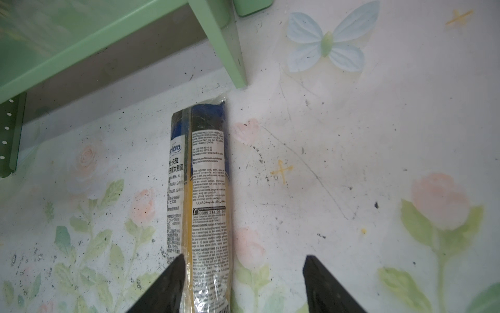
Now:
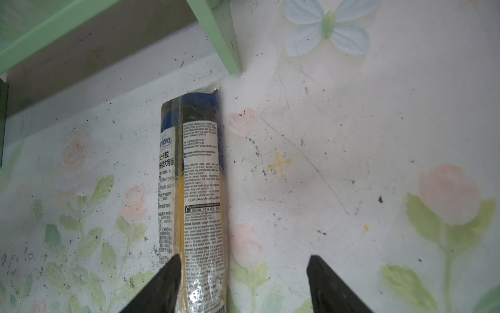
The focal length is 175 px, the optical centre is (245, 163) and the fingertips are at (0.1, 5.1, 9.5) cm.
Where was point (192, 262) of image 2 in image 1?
[199, 261]
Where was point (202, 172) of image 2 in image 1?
[210, 177]
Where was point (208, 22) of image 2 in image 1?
[217, 39]
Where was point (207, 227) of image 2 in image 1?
[214, 229]
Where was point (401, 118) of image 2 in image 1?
[394, 129]
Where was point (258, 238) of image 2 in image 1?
[261, 241]
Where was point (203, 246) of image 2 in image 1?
[209, 247]
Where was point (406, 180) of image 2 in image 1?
[400, 187]
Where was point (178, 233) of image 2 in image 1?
[186, 234]
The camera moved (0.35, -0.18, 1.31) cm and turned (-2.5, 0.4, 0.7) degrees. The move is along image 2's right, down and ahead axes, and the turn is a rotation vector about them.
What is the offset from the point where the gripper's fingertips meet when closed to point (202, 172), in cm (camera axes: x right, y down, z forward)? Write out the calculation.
In image 1: (210, 177)
Lens distortion: small
Corrected for the turn = (210, 177) rotated by (2.5, -0.4, -0.7) degrees = (209, 170)
Parallax in x = 209 - 202 = 7 px, too small to triangulate
Depth ~ 17.8 cm
Right of the camera = (x - centre x) * depth / focal length = (202 - 245) * 17.8 / 175 = -4.4 cm
Down from the camera = (y - centre y) * depth / focal length = (172 - 163) * 17.8 / 175 = 0.9 cm
From the fingertips = (right, down, depth) - fingertips = (-4.4, 0.9, 17.8) - (0.1, 5.1, 9.5) = (-4.5, -4.2, 8.3) cm
Between the fingers? no
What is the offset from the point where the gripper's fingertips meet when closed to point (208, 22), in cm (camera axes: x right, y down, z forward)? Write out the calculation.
In image 1: (217, 39)
Lens distortion: small
Corrected for the turn = (217, 39) rotated by (2.5, -0.4, -0.7) degrees = (213, 27)
Parallax in x = 213 - 208 = 5 px, too small to triangulate
Depth ~ 14.0 cm
Right of the camera ~ -3.0 cm
Down from the camera ~ -10.5 cm
From the fingertips = (right, down, depth) - fingertips = (-3.0, -10.5, 14.0) - (0.1, 5.1, 9.5) = (-3.1, -15.6, 4.5) cm
Between the fingers? no
